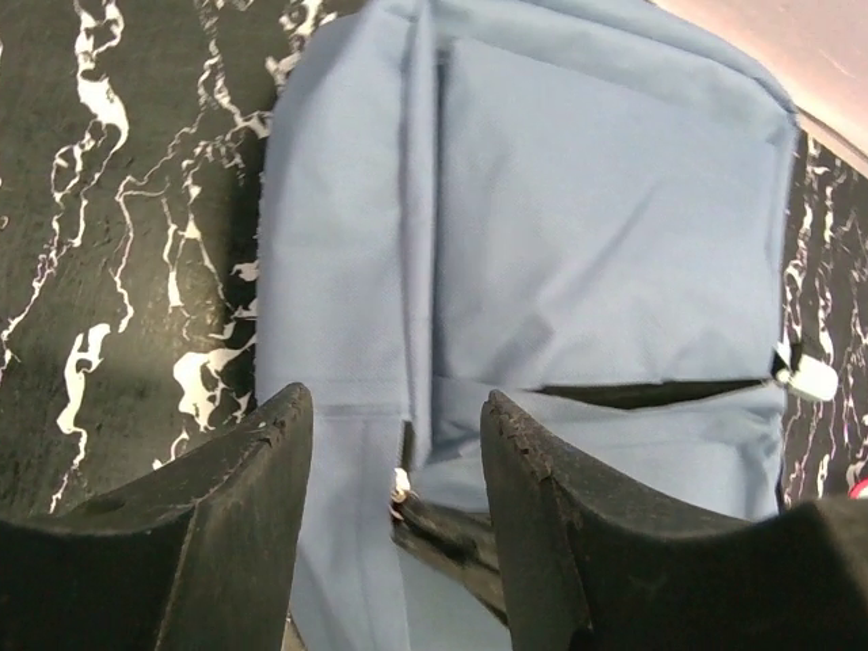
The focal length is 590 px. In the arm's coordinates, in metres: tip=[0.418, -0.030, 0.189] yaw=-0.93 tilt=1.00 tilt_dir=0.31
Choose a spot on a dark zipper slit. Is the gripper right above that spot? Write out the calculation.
Dark zipper slit: pixel (653, 393)
Where the gripper would land: (246, 377)
Error right in the picture ≈ 0.167 m
Error up in the picture ≈ -0.006 m
Picture right, in the arm's axes = (cos(yaw), sin(yaw)) = (cos(-0.93), sin(-0.93)) = (0.598, -0.802)
Picture up, in the arm's axes = (-sin(yaw), cos(yaw)) = (0.802, 0.598)
Move = error right · picture right + error up · picture up = 0.167 · (0.598, -0.802) + (-0.006) · (0.802, 0.598) = (0.095, -0.138) m
New position = tip + move = (0.418, -0.030) + (0.095, -0.138) = (0.513, -0.168) m
Length of the move = √(0.095² + (-0.138)²) = 0.168 m
Lined up (within 0.02 m)? 0.168 ≥ 0.02, so no
